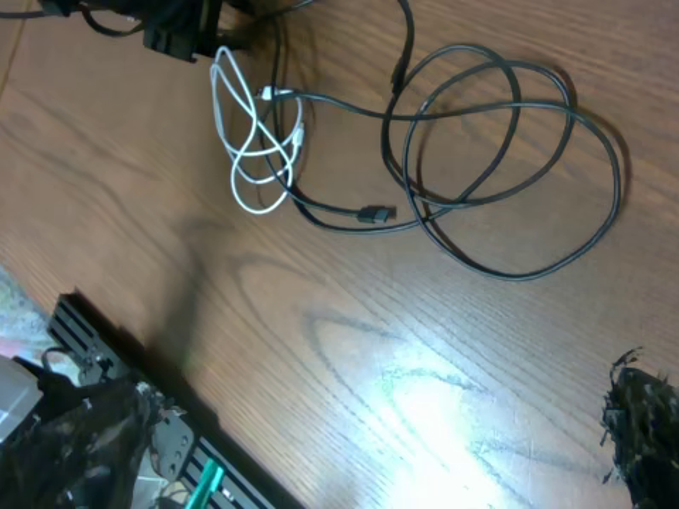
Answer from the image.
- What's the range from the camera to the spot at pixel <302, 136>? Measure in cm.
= 46.9
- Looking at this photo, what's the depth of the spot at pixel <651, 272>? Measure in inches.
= 12.2
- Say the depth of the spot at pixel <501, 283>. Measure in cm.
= 36.4
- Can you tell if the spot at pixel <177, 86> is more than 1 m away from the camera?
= Nope.
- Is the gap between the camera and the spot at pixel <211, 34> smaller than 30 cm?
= Nope.
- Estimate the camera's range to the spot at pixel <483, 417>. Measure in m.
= 0.366
